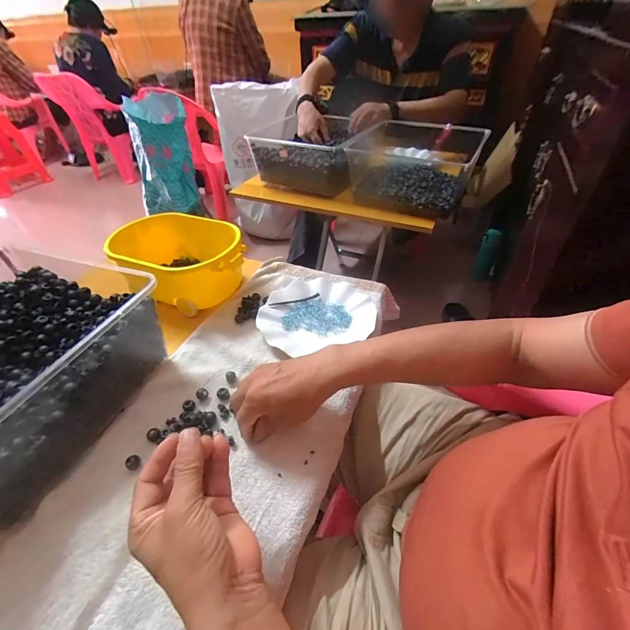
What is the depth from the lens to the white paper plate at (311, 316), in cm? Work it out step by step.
Opposite edges: (257, 329), (373, 299)
Actual size across the view: about 19.9 cm
Size in the image = sqrt((373 - 257)^2 + (329 - 299)^2) = 120 px
Focal length: about 340 px
Depth = focal length * actual size / size in the image = 340 * 19.9 / 120 = 56.4 cm
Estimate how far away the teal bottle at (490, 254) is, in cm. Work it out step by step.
Opposite edges: (495, 228), (479, 280)
Actual size across the view: about 22.6 cm
Size in the image = sqrt((495 - 479)^2 + (280 - 228)^2) = 54 px
Depth = focal length * actual size / size in the image = 340 * 22.6 / 54 = 142.3 cm
